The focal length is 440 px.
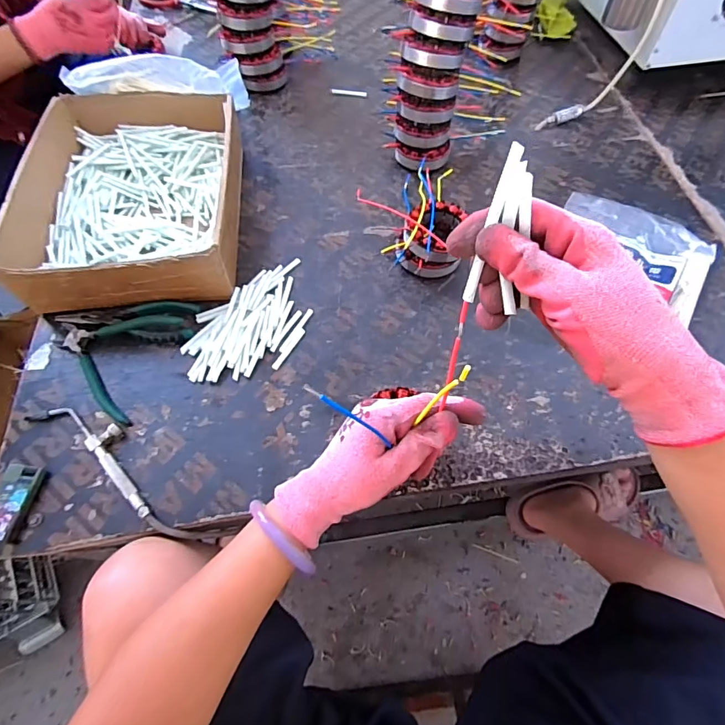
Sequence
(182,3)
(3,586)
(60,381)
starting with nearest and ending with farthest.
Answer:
(60,381) < (3,586) < (182,3)

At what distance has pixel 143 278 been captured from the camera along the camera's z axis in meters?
0.501

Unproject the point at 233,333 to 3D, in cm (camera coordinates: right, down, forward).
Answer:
(-14.9, -3.5, 51.5)

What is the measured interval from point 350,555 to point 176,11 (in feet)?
3.857

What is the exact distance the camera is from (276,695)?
392mm

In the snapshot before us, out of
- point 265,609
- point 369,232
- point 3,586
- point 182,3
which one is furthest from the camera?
point 182,3

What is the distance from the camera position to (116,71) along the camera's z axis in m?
0.609

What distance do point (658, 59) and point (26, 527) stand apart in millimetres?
1102

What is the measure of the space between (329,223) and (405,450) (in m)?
0.415

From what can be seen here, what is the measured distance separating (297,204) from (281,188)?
1.66 inches

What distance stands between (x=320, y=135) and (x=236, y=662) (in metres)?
0.709

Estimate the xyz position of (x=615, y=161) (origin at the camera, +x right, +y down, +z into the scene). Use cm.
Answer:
(40.8, -32.6, 68.2)

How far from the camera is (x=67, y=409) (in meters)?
0.481

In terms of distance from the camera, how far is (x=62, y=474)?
0.459 meters

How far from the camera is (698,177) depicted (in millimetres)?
658

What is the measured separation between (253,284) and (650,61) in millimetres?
777

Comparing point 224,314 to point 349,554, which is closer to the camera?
point 224,314

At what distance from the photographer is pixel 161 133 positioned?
0.642 metres

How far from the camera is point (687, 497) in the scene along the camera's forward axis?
9.40 inches

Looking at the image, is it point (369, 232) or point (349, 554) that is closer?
point (369, 232)

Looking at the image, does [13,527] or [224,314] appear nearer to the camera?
[13,527]

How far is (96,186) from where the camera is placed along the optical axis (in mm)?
608

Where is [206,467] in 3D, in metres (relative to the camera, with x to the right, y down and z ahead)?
(-0.157, 0.105, 0.459)
